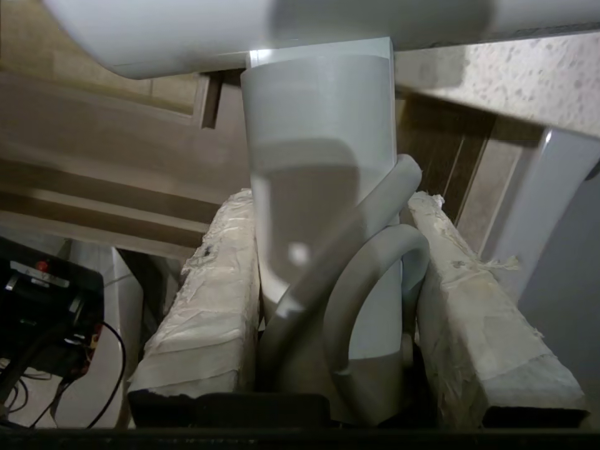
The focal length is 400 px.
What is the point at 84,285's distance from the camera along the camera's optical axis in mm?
911

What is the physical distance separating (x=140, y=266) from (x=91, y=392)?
32.1 cm

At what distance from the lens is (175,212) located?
2.466 ft

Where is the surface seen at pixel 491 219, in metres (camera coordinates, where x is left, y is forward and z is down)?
(-0.249, 0.520, -0.008)

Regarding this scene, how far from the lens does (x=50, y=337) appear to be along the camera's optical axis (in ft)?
3.050

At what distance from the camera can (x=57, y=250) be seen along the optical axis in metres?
0.892

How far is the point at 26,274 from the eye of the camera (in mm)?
909

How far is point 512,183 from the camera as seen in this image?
0.498m

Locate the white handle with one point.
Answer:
[317,187]

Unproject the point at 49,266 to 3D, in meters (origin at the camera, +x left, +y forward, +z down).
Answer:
(0.565, 0.906, 0.094)

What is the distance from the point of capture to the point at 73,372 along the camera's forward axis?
94.7 cm

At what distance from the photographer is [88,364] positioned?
939mm

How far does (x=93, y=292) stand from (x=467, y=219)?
80.8 cm

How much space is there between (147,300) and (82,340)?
0.166 metres

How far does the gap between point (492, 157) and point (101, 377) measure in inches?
36.91
